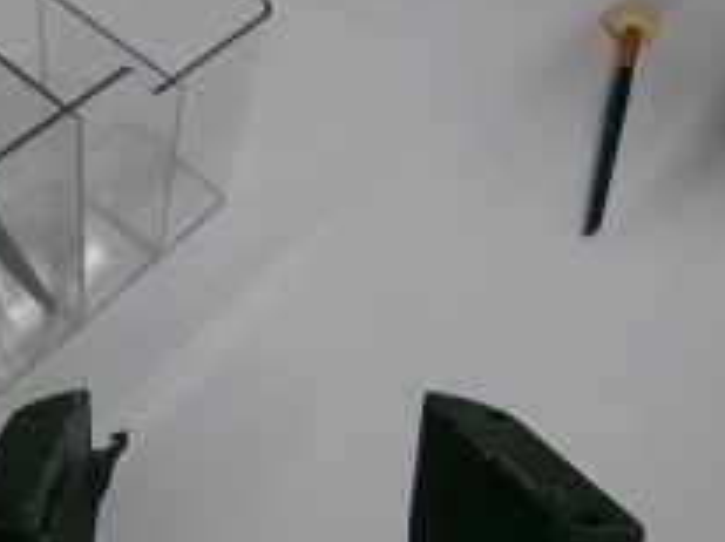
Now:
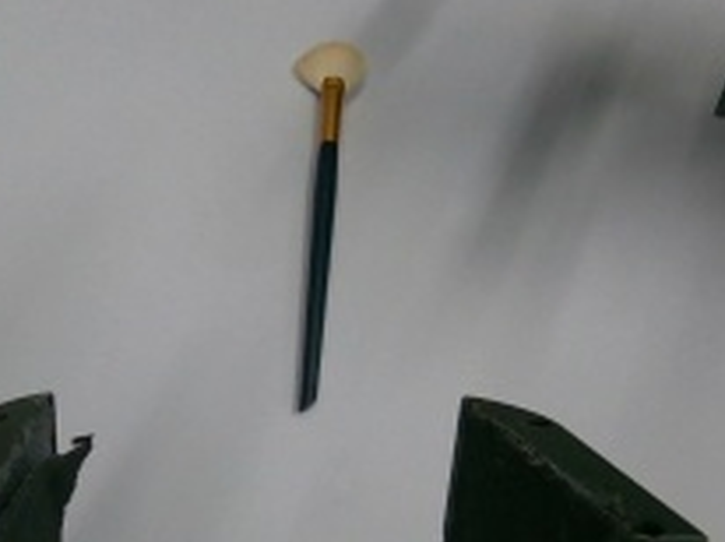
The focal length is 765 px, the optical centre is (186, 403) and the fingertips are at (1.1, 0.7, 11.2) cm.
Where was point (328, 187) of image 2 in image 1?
[622, 97]
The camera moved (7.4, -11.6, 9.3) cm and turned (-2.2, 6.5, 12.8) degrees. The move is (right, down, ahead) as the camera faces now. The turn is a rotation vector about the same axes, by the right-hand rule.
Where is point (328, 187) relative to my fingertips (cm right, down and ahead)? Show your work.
In image 1: (622, 97)
Lens distortion: small
Without the rotation = (622, 97) rotated by (2.2, -6.5, -12.8) degrees = (443, 2)
Disparity in y = 2 - 187 = -185 px
Pixels from centre = 2 - 403 = -401 px
Depth = (focal length × move down - pixels from centre × move ahead) / disparity = (765 × (-11.6) - (-401) × 9.3) / (-185) = (-8874 - (-3729.3)) / (-185) = -5144.7 / (-185) = 27.8 cm
Right of the camera = (x - centre x) × depth / focal length = (328 - 186) × 27.8 / 765 = 5.2 cm
Down from the camera = (y - centre y) × depth / focal length = (187 - 403) × 27.8 / 765 = -7.8 cm
From the fingertips = (right, down, depth) - fingertips = (5.2, -7.8, 27.8) - (1.1, 0.7, 11.2) = (4.1, -8.5, 16.6) cm
Between the fingers? no
